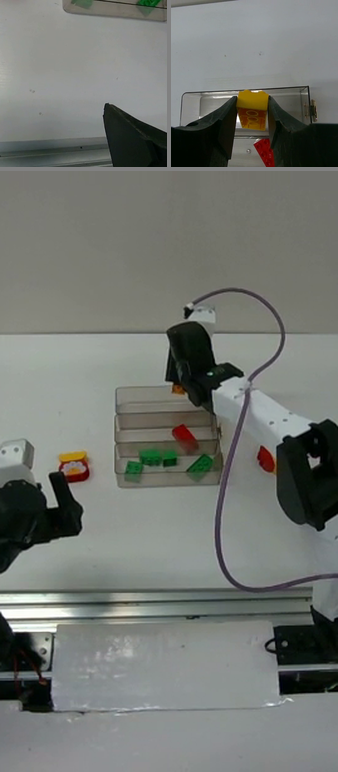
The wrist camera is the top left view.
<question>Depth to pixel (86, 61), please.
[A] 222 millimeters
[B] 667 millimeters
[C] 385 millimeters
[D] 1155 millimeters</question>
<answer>C</answer>
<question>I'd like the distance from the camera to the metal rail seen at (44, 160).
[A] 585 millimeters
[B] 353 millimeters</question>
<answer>B</answer>
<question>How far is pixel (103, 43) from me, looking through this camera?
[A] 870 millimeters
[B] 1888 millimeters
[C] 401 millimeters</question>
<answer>C</answer>
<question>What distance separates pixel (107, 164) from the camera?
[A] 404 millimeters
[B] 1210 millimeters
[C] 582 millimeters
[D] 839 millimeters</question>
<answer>A</answer>
